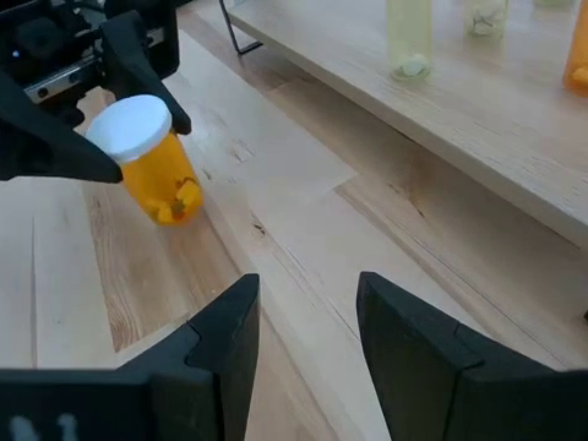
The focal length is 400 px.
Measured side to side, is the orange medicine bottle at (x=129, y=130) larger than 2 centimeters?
Yep

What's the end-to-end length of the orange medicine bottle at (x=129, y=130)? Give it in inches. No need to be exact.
3 inches

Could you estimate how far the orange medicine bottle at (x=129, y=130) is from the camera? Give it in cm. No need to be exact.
20 centimeters

